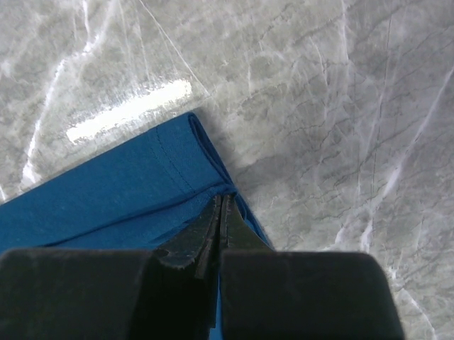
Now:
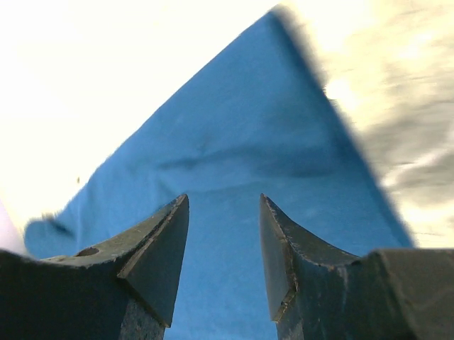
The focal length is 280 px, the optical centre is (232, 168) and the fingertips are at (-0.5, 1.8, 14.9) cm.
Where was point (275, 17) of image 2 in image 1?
[193, 117]
